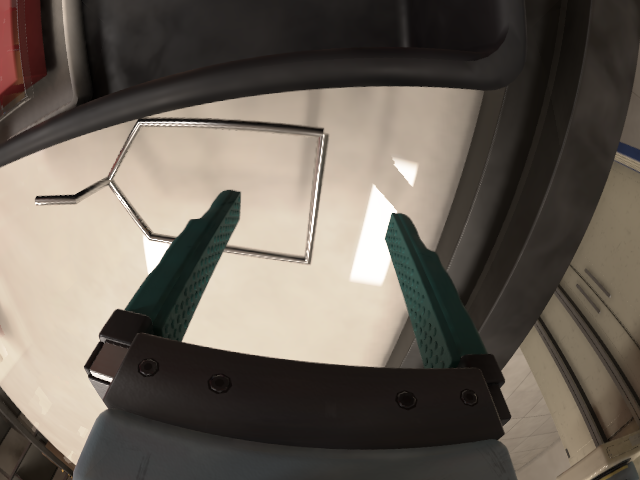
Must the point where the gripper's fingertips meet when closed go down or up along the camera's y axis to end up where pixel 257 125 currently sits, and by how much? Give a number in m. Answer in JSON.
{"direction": "up", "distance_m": 0.063}

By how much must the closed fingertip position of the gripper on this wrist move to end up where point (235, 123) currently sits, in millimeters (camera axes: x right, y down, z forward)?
(-54, -65, 29)

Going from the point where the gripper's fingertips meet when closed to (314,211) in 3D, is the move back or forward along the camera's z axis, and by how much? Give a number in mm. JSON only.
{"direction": "forward", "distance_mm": 56}

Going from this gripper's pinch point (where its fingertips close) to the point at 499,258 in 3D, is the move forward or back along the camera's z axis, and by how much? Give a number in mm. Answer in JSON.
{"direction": "forward", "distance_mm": 64}

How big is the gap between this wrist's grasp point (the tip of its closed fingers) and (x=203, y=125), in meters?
0.107

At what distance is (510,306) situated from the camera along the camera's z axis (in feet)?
0.742

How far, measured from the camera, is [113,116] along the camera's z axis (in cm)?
7.9

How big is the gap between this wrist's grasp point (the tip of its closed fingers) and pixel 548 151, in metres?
0.175

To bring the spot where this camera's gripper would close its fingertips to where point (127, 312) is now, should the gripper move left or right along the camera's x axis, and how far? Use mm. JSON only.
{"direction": "left", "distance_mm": 49}

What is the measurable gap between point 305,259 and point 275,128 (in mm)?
102

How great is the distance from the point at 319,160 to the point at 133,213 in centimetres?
16.6

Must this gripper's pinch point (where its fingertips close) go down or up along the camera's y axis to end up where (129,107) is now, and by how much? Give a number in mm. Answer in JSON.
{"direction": "up", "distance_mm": 27}

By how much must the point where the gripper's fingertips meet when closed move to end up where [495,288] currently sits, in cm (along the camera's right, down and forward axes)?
(14.8, 5.3, 6.2)

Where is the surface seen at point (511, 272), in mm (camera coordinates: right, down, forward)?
(149, 25, 211)

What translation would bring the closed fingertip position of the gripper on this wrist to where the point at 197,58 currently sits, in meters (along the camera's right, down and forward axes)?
(-0.078, -0.107, 0.005)

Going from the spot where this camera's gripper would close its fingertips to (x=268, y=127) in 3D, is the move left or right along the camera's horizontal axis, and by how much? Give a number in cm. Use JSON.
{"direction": "left", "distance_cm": 3.1}

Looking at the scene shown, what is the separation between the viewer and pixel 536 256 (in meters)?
0.202

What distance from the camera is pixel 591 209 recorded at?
17.9 centimetres

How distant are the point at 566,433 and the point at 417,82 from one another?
3.470 feet

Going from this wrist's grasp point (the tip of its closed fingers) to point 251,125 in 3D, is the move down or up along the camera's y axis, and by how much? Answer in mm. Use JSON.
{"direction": "up", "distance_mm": 63}
